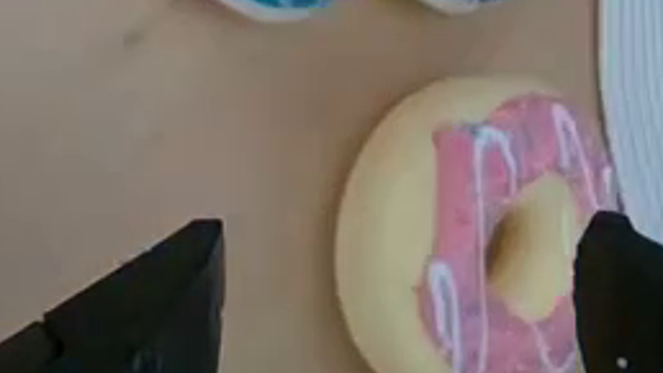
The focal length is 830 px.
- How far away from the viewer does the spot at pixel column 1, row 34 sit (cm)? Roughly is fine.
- 14 cm
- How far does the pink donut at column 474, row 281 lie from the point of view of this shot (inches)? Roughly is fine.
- 7 in
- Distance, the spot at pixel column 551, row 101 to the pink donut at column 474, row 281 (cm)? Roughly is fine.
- 5 cm
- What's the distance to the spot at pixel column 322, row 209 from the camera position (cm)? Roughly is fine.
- 19 cm
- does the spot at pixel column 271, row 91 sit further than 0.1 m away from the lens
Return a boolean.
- true
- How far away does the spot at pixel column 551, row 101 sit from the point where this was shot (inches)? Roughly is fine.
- 8 in
